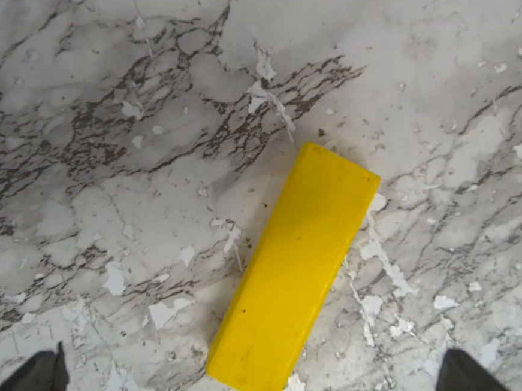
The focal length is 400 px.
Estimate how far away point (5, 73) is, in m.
0.162
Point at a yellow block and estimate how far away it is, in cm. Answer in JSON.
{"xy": [329, 187], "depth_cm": 14.7}
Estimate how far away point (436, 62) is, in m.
0.162
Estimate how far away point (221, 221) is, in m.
0.165
